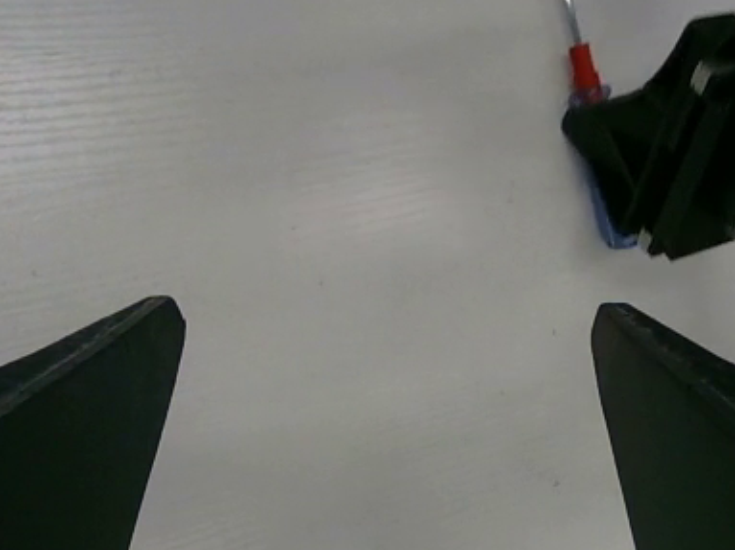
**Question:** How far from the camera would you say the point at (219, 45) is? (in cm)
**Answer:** Roughly 31.4 cm.

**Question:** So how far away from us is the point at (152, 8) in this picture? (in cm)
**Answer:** I'd estimate 30.6 cm.

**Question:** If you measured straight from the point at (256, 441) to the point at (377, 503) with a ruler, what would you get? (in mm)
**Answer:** Straight line: 61 mm.

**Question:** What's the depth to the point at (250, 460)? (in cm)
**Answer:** 31.8 cm.

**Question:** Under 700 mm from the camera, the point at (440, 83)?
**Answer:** yes

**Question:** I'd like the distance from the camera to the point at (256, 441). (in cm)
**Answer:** I'd estimate 31.9 cm.

